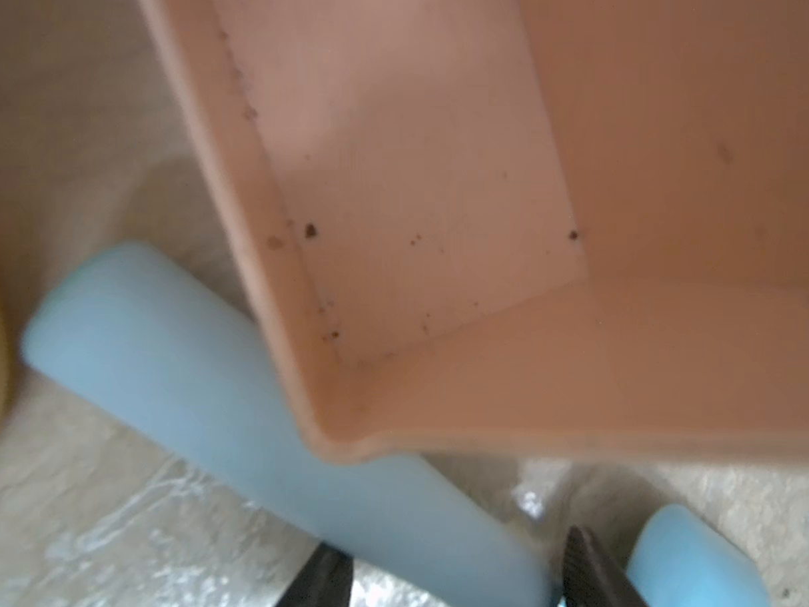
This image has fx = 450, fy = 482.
Sideways move to line up with the loose blue shovel at x=242, y=412, please.
a) right 38 millimeters b) left 38 millimeters
b)

If I want the jaws centered on the loose blue shovel at x=242, y=412 vertically in the wrist view, how far up or down do I go?
a) down 39 millimeters b) up 39 millimeters
b)

